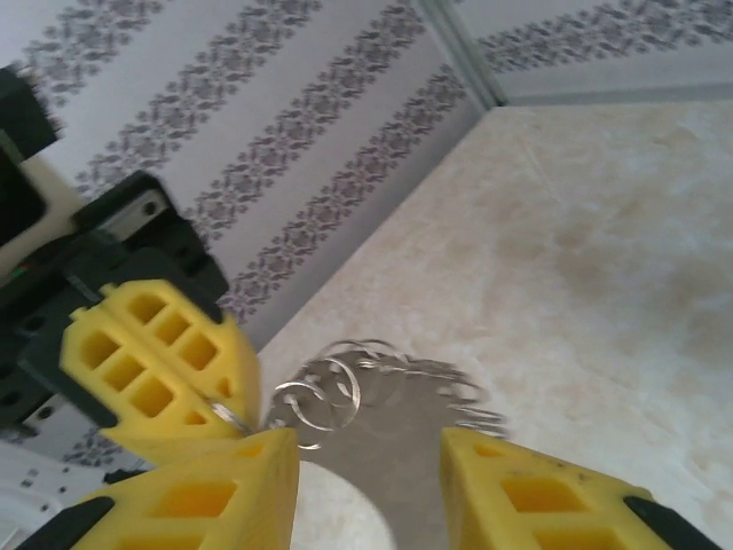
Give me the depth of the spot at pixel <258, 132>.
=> 70.1 cm.
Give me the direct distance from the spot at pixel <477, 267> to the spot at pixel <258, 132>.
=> 40.4 cm.
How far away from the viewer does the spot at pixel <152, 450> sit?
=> 13.4 cm.
